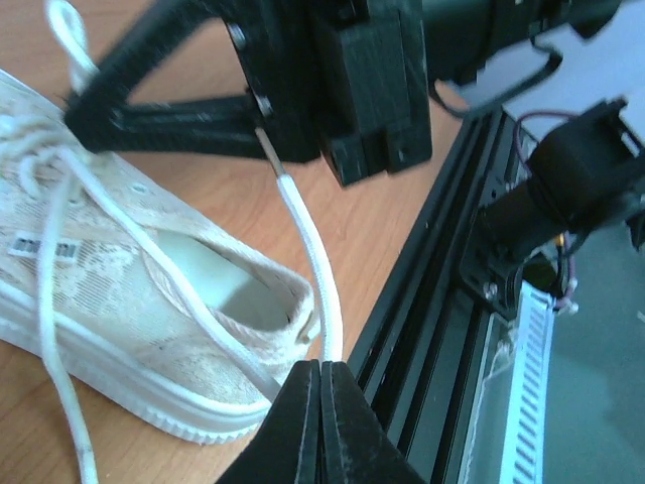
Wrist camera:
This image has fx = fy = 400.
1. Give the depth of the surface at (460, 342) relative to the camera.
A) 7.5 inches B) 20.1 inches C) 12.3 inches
C
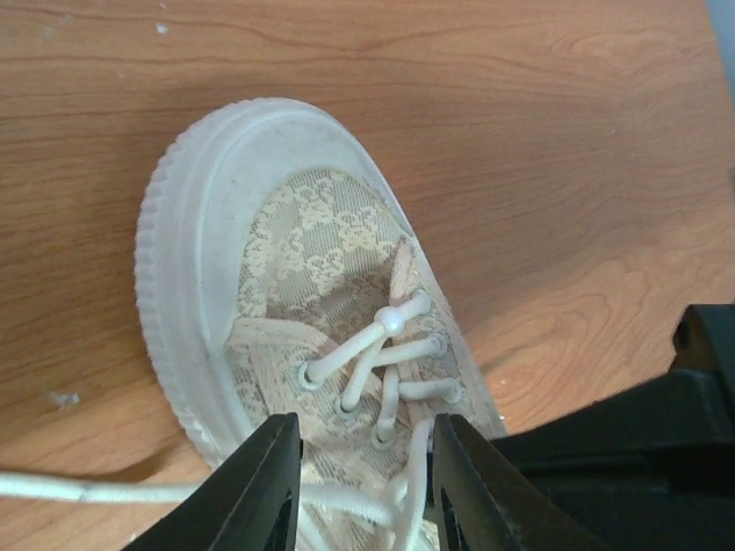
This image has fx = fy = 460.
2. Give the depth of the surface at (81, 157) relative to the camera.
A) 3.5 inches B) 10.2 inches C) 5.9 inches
C
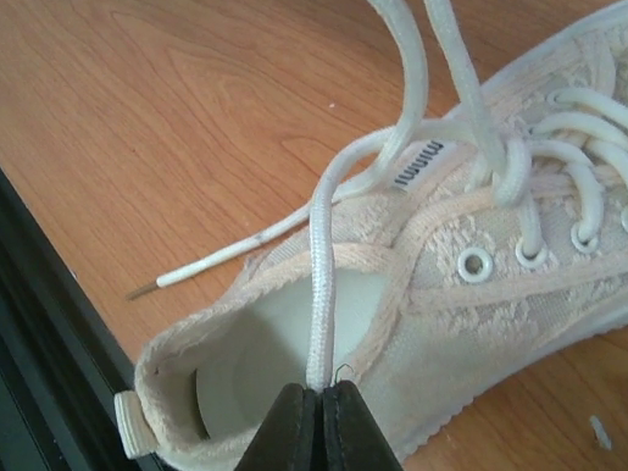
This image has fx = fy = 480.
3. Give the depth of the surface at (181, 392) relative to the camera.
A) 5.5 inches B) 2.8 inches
A
